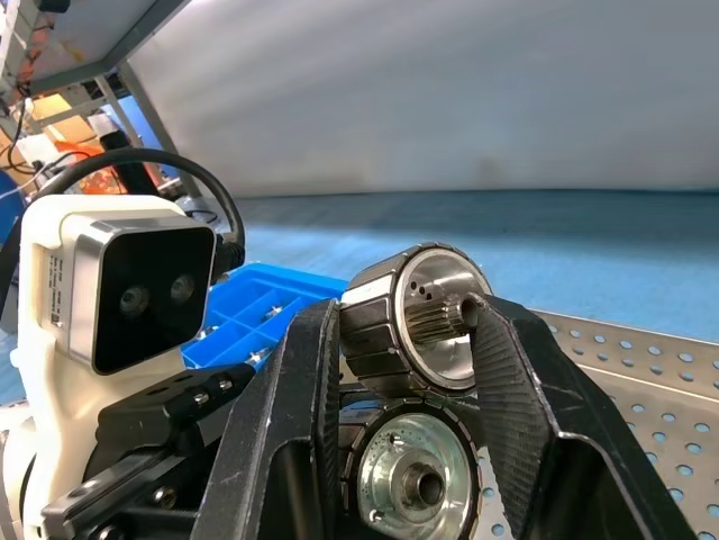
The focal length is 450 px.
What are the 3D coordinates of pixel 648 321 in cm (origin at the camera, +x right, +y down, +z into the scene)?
(20.2, 3.3, 29.8)

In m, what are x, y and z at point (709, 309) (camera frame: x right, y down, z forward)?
(0.235, 0.024, 0.288)

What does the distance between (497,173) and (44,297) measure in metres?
0.56

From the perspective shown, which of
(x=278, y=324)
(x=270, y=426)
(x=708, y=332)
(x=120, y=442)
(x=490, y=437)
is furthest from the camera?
(x=278, y=324)

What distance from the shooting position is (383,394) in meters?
0.11

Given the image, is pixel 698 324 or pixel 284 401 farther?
pixel 698 324

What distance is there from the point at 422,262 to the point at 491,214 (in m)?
0.45

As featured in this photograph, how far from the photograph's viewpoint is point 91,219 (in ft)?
0.36

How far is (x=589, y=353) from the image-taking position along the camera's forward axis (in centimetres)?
28.3

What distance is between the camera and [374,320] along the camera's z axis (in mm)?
100

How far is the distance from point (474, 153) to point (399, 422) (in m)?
0.55

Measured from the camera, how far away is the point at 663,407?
24.3 centimetres

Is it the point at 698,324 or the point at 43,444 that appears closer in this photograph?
the point at 43,444

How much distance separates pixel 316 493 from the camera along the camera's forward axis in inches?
2.44

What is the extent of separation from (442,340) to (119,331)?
82mm

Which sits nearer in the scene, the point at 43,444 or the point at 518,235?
the point at 43,444

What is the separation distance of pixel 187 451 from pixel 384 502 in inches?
2.02

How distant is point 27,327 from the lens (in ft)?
0.36

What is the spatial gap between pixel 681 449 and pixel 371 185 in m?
0.62

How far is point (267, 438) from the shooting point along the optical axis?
6.0cm

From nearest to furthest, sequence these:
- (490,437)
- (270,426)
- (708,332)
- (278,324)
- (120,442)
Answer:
(270,426)
(490,437)
(120,442)
(708,332)
(278,324)

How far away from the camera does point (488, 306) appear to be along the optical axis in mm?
90

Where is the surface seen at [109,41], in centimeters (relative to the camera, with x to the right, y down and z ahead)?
(-50.9, -48.8, 92.0)
